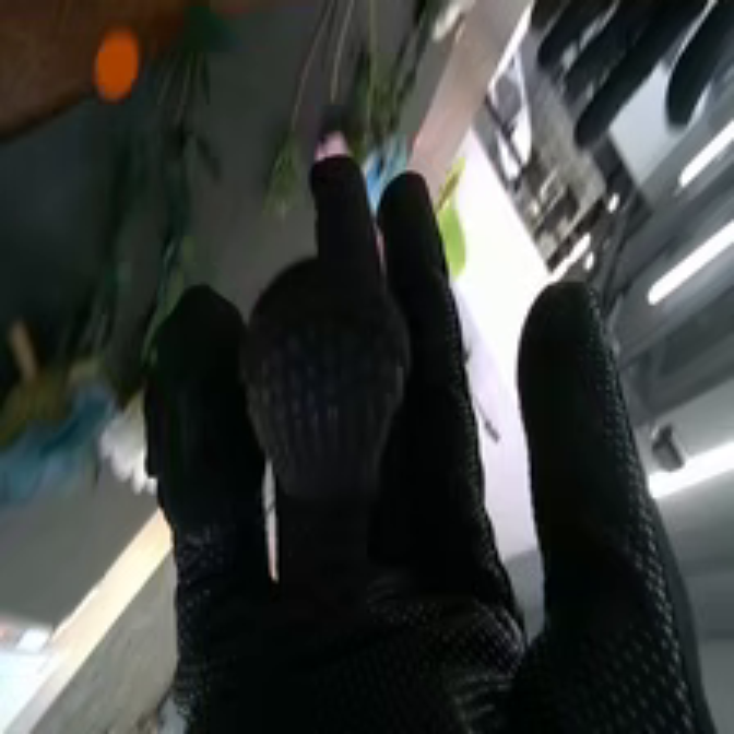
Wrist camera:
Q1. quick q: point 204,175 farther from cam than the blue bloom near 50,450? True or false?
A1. true

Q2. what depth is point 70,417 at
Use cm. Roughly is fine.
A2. Roughly 15cm from the viewpoint.

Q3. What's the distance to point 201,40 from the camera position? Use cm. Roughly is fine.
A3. Roughly 15cm from the viewpoint.

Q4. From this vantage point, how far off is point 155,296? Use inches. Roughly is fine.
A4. It's about 8in away.

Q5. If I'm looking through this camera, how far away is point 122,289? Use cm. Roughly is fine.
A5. Maybe 17cm.

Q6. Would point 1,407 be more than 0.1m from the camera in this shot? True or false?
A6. true

